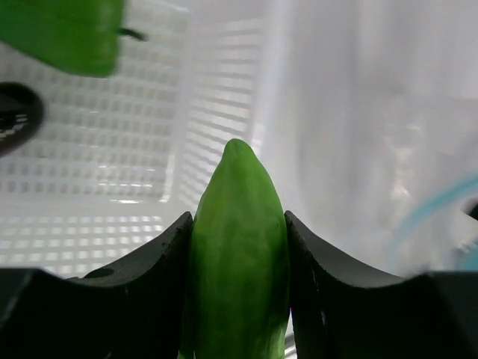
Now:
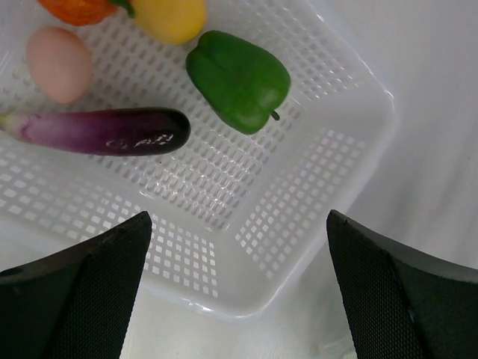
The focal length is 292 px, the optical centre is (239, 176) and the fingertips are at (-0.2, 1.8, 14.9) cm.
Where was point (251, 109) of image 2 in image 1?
[87, 40]
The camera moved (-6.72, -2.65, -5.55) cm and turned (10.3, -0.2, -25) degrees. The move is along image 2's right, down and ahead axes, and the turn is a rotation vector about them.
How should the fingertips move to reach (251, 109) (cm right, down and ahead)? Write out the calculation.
Match in image 1: (87, 40)
Lens distortion: small
With the camera's turn undone = (87, 40) rotated by (-10.3, 0.2, 25) degrees = (155, 52)
Disparity in x = 155 - 251 = -96 px
Pixels from centre = 155 - 239 = -84 px
Depth = (focal length * move right - pixels from centre * move ahead) / disparity = (292 * (-6.72) - (-84) * (-5.55)) / (-96) = (-1962.24 - 466.2) / (-96) = -2428.44 / (-96) = 25.3 cm
Right of the camera = (x - centre x) * depth / focal length = (251 - 239) * 25.3 / 292 = 1.0 cm
Down from the camera = (y - centre y) * depth / focal length = (109 - 176) * 25.3 / 292 = -5.8 cm
Offset = (right, down, depth) - fingertips = (1.0, -5.8, 25.3) - (-0.2, 1.8, 14.9) = (1.2, -7.6, 10.4) cm
Would the fingertips close on that exact spot? no
